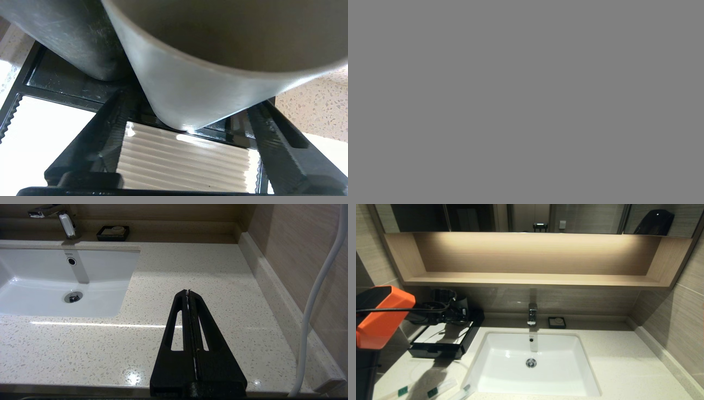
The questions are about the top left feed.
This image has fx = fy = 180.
Relative to the camera, the surface at (13,28) sits at a depth of 19.1 centimetres.
Measured from the camera, the surface at (78,125) is 13.8 centimetres away.
Relative to the camera, the surface at (32,142) sits at a depth of 13.5 centimetres.
